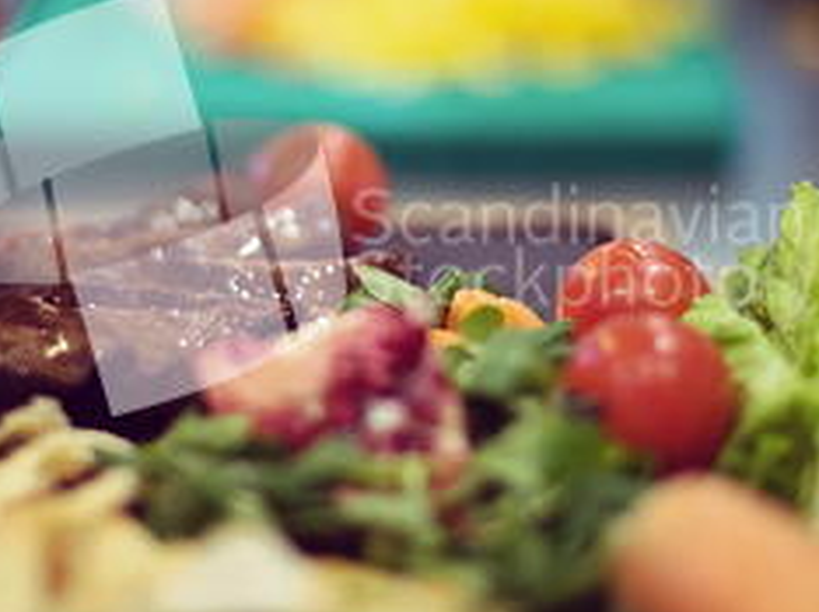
Question: Let me know the depth of the green cutting board. Use meters. Leave out the unit.
Answer: 0.650

